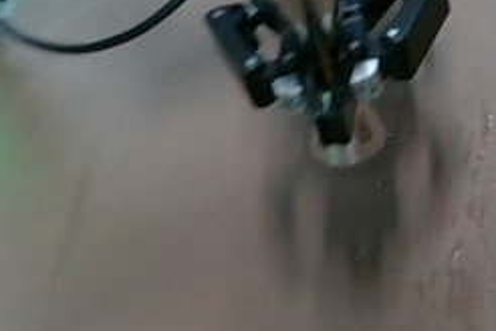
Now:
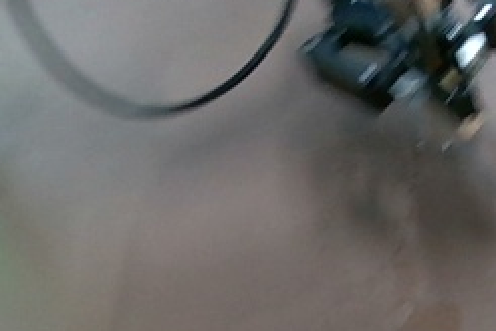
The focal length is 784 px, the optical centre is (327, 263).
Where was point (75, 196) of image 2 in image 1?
[102, 123]
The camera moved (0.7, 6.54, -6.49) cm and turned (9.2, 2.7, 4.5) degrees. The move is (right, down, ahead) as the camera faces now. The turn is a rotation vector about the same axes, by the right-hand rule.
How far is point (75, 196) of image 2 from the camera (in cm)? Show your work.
Match in image 1: (102, 123)
Lens distortion: small
With the camera's turn undone = (102, 123) rotated by (-9.2, -2.7, -4.5) degrees = (59, 269)
Parallax in y = 269 − 196 = 73 px
Pixels from centre = 269 − 263 = 6 px
Depth = (focal length × move down − pixels from centre × move ahead) ÷ parallax = (784 × 6.54 − 6 × (-6.49)) ÷ 73 = (5127.36 − (-38.94)) ÷ 73 = 5166.3 ÷ 73 = 70.8 cm
